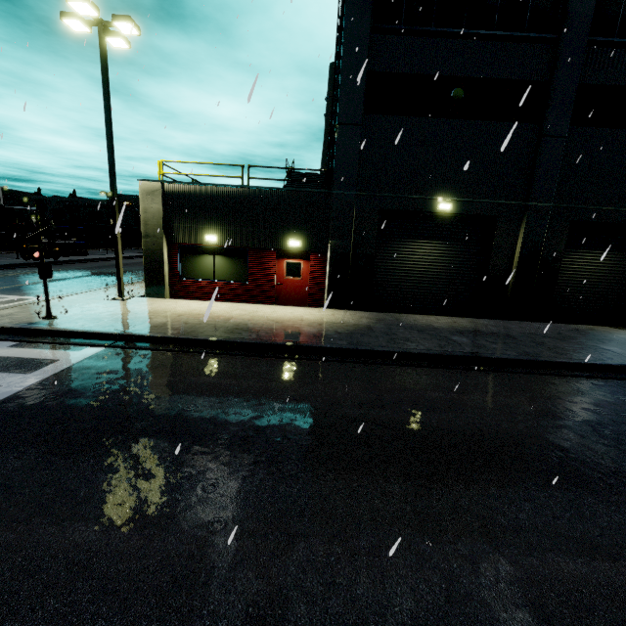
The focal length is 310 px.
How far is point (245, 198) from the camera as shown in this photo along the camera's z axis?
1313cm

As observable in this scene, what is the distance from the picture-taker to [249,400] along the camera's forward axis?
6.12 metres

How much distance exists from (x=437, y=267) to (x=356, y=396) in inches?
375

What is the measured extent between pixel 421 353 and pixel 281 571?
6.74 metres

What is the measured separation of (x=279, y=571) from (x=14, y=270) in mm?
28059

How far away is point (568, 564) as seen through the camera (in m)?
3.23

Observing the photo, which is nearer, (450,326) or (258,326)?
(258,326)

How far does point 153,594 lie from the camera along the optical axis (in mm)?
2734

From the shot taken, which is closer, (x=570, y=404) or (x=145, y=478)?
(x=145, y=478)

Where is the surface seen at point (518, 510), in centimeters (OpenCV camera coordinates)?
(255, 244, 388)

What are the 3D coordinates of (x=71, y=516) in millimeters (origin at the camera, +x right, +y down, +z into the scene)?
(-2634, 2228, 3420)

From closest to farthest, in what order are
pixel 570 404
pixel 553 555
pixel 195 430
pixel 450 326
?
pixel 553 555 < pixel 195 430 < pixel 570 404 < pixel 450 326

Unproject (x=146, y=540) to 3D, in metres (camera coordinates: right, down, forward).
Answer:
(-1.71, 2.33, 3.21)

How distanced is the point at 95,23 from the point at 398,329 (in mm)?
15193

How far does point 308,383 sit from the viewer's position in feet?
23.0

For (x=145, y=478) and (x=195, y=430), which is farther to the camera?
(x=195, y=430)

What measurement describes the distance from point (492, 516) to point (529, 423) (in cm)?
294

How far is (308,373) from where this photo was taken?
7574mm

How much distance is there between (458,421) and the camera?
230 inches

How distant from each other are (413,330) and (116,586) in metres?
10.1

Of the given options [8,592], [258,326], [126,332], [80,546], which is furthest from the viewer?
[258,326]

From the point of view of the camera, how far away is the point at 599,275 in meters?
13.9

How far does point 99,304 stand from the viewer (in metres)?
12.1
